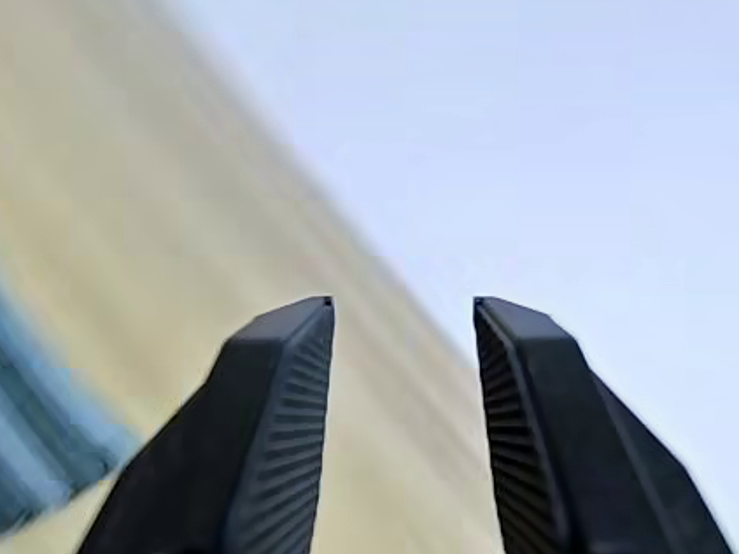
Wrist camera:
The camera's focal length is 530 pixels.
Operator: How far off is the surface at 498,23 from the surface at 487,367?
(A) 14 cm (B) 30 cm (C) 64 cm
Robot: (C)
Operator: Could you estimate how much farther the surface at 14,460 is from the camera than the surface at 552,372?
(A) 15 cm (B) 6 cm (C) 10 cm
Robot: (A)
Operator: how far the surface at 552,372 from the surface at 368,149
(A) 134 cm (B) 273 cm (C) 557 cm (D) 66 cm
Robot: (D)
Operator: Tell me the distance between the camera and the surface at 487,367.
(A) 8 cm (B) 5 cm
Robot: (A)
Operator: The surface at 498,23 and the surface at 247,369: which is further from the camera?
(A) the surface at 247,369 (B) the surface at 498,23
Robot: (B)
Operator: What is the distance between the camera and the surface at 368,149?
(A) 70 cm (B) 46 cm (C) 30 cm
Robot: (A)
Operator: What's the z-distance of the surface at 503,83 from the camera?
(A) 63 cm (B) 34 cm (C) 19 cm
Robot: (A)
